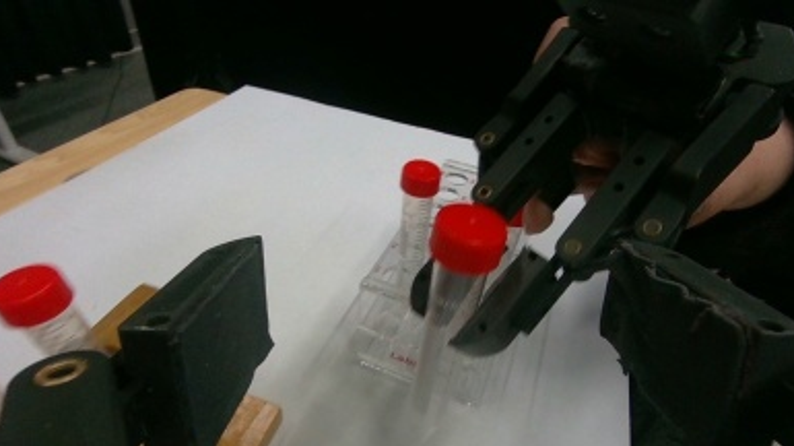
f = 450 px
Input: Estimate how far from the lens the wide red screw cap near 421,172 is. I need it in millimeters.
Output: around 231 millimeters
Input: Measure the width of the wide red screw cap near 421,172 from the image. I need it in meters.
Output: around 0.020 meters
